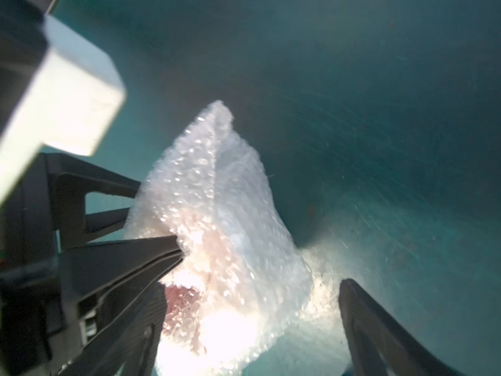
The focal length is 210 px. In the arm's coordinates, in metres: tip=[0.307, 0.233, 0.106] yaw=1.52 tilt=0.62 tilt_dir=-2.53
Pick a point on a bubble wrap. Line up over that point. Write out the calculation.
Bubble wrap: pixel (238, 314)
Going straight down, the gripper lands at: (290, 247)
Error right in the image ≈ -0.014 m
Error up in the image ≈ -0.019 m
Image right, in the arm's axes = (cos(yaw), sin(yaw)) = (cos(1.52), sin(1.52)) = (0.051, 0.999)
Image up, in the arm's axes = (-sin(yaw), cos(yaw)) = (-0.999, 0.051)
Move = error right * image right + error up * image up = -0.014 * (0.051, 0.999) + (-0.019) * (-0.999, 0.051) = (0.018, -0.015) m
New position = tip + move = (0.307, 0.233) + (0.018, -0.015) = (0.325, 0.218) m
Length of the move = sqrt(0.018^2 + (-0.015)^2) = 0.023 m
Lined up already (within 0.02 m)? 0.023 >= 0.02, so no
